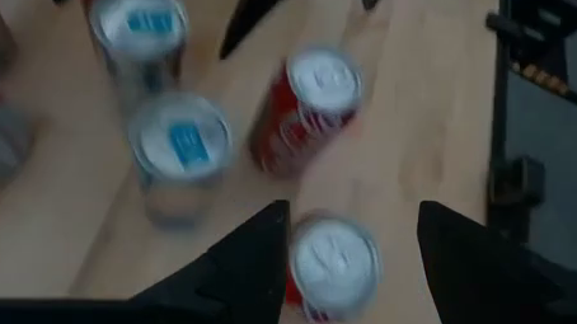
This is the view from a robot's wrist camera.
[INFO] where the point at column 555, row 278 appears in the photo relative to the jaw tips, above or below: below
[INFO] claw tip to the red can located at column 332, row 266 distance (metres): 0.128
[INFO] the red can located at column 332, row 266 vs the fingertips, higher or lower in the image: lower
